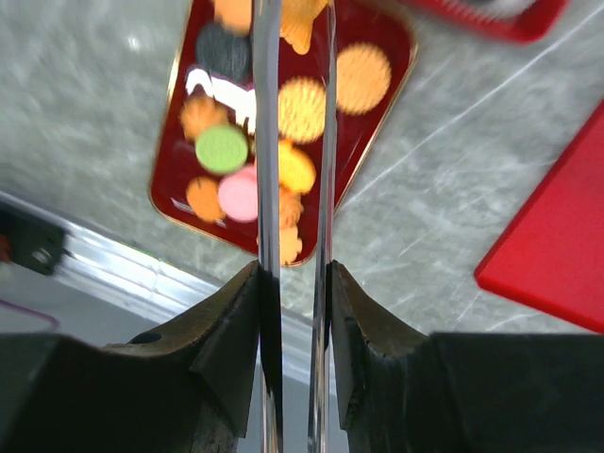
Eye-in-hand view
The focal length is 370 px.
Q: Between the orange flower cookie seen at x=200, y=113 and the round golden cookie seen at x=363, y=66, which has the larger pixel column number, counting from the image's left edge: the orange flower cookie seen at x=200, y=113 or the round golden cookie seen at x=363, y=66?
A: The round golden cookie.
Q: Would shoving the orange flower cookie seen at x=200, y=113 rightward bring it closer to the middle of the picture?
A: Yes.
